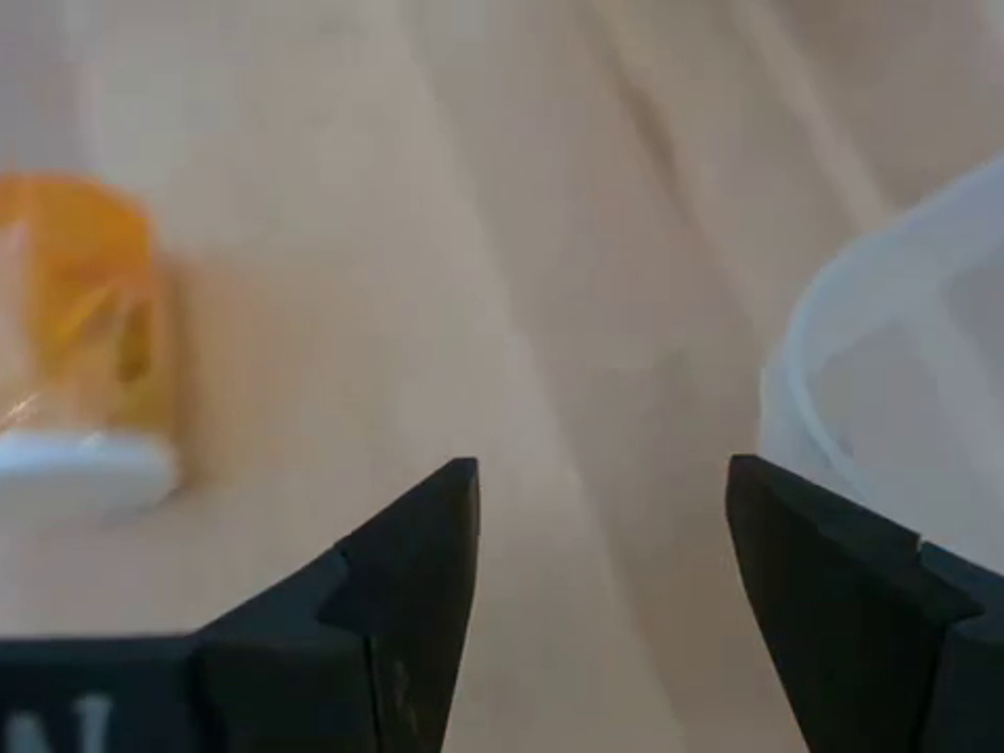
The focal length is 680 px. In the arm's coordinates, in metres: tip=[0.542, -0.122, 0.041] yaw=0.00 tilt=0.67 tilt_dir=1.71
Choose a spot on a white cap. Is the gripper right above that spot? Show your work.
White cap: at (38, 477)
Spot straight below the gripper: (619, 522)
Error right in the picture ≈ -0.119 m
Error up in the picture ≈ 0.007 m
Picture right, in the arm's axes = (cos(yaw), sin(yaw)) = (cos(0.00), sin(0.00)) = (1.000, 0.000)
Picture up, in the arm's axes = (-sin(yaw), cos(yaw)) = (0.000, 1.000)
Move = error right × picture right + error up × picture up = -0.119 × (1.000, 0.000) + 0.007 × (0.000, 1.000) = (-0.119, 0.007) m
Goal = tip + move = (0.542, -0.122) + (-0.119, 0.007) = (0.423, -0.115) m
Distance to move = √((-0.119)² + 0.007²) = 0.119 m
Lined up (within 0.02 m)? 0.119 ≥ 0.02, so no
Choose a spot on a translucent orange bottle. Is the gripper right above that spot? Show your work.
Translucent orange bottle: at (53, 373)
Spot straight below the gripper: (619, 522)
Error right in the picture ≈ -0.113 m
Error up in the picture ≈ 0.027 m
Picture right, in the arm's axes = (cos(yaw), sin(yaw)) = (cos(0.00), sin(0.00)) = (1.000, 0.000)
Picture up, in the arm's axes = (-sin(yaw), cos(yaw)) = (0.000, 1.000)
Move = error right × picture right + error up × picture up = -0.113 × (1.000, 0.000) + 0.027 × (0.000, 1.000) = (-0.113, 0.027) m
Goal = tip + move = (0.542, -0.122) + (-0.113, 0.027) = (0.429, -0.095) m
Distance to move = √((-0.113)² + 0.027²) = 0.116 m
Lined up (within 0.02 m)? 0.116 ≥ 0.02, so no
